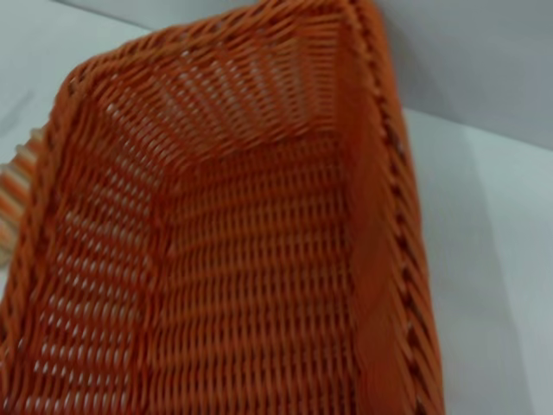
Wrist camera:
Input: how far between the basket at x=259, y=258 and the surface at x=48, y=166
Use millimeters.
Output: 133 millimeters
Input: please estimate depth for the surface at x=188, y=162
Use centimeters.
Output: 37.3 centimeters
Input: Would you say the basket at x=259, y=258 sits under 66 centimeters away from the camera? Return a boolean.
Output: true
